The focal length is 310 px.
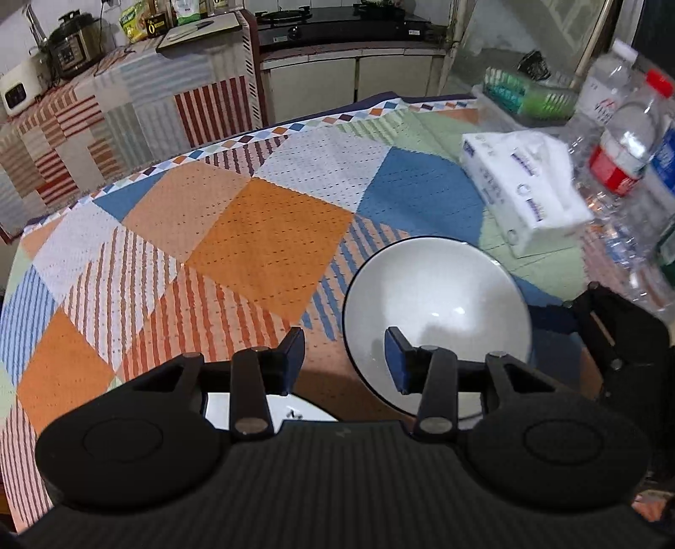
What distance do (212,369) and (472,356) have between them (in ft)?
0.559

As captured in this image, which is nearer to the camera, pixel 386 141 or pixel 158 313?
pixel 158 313

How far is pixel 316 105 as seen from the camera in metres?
1.107

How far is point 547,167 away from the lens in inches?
9.86

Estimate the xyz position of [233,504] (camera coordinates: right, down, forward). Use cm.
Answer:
(-1.8, 3.9, 3.8)

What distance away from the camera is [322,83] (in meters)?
1.041

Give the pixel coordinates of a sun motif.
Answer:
(292, 414)

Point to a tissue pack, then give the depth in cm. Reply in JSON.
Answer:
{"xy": [527, 190], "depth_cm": 24.8}

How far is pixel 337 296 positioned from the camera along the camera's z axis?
253 mm

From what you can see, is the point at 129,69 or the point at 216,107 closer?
the point at 129,69

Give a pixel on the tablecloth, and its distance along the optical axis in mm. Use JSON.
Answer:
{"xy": [253, 232], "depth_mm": 289}

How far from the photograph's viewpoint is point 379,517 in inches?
1.41

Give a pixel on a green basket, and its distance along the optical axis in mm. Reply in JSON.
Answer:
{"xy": [532, 93], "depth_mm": 283}

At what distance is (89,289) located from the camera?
0.250m

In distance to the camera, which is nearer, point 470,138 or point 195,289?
point 195,289

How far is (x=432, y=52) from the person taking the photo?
3.423 feet

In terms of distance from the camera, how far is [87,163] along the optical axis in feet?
2.803

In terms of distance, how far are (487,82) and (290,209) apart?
12.26 inches

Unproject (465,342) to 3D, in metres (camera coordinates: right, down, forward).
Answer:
(0.087, 0.057, 0.205)

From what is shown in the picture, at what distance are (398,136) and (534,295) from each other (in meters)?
0.250

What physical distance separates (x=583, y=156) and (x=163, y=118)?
1.167 meters
